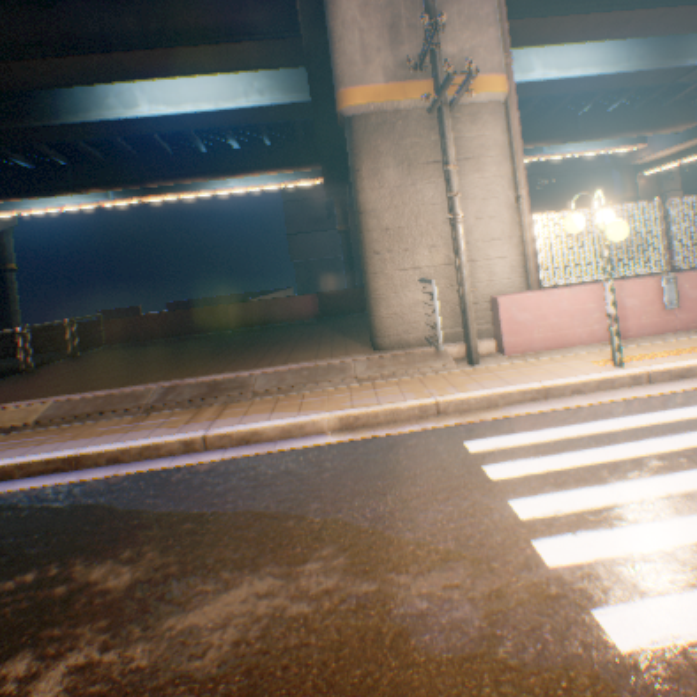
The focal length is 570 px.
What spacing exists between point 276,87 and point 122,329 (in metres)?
9.82

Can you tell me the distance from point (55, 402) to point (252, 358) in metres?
3.68

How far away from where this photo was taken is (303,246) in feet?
169

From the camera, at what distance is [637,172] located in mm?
39622

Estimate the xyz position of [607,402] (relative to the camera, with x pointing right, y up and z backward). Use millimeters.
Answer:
(3127, -619, -6732)

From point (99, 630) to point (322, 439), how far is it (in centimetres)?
342

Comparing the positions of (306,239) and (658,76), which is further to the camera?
(306,239)

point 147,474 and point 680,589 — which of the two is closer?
point 680,589

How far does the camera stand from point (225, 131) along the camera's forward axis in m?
27.2

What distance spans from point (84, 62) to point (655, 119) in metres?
29.9

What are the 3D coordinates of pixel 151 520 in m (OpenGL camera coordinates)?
(-1.68, -1.44, -5.30)

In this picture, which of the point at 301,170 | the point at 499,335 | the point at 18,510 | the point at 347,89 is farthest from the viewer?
the point at 301,170

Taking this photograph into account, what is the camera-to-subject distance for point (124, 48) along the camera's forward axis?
1369 centimetres

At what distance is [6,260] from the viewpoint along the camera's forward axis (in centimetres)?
4064

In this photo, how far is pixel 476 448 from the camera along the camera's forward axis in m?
5.85

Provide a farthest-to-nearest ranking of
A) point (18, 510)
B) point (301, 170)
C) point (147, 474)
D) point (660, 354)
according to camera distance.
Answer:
point (301, 170) > point (660, 354) > point (147, 474) > point (18, 510)

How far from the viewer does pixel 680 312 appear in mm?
9146

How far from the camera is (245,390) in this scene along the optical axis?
29.9ft

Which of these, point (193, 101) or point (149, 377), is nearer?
point (149, 377)

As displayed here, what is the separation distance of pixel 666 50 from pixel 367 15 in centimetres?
1559

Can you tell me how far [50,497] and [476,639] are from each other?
4.92 meters

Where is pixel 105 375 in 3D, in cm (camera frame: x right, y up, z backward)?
(-499, -47, -1238)

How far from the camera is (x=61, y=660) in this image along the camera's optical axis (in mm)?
3525
